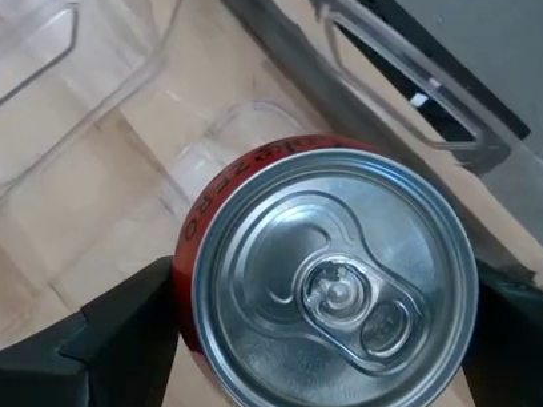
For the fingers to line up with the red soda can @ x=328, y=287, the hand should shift 0.002 meters to the right.
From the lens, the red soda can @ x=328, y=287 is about 0.082 meters away.
